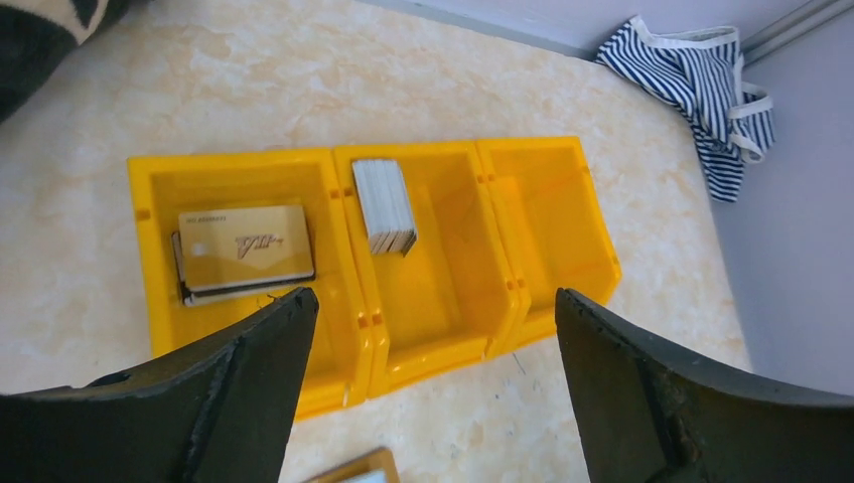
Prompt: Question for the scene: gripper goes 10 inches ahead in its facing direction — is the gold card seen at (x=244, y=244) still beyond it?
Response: no

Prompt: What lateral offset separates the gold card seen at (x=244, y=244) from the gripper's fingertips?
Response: 5.4 inches to the left

